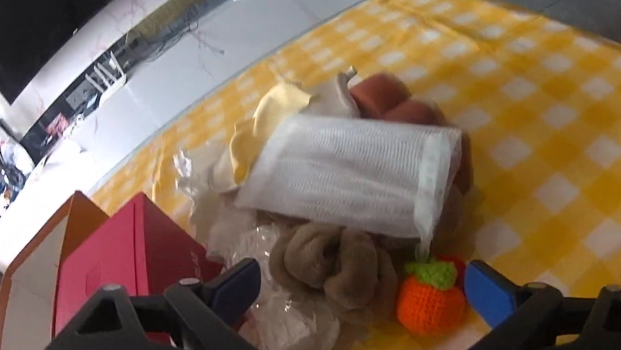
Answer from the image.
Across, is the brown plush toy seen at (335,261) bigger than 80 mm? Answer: no
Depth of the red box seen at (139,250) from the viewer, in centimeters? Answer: ~18.8 cm
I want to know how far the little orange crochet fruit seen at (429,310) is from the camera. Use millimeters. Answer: ~193 mm
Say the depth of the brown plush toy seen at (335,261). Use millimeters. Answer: ~198 mm
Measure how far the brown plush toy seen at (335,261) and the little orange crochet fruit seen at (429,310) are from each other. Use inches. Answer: ~2.4 in
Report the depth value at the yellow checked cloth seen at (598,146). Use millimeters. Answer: ~254 mm
